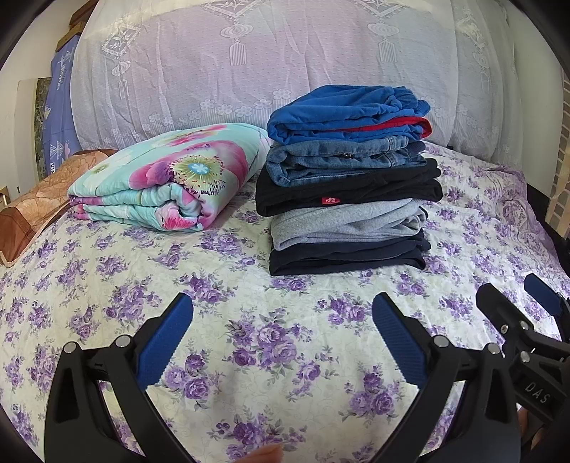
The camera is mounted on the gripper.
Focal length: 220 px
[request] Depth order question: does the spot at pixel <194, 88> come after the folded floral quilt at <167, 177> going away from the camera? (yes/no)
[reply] yes
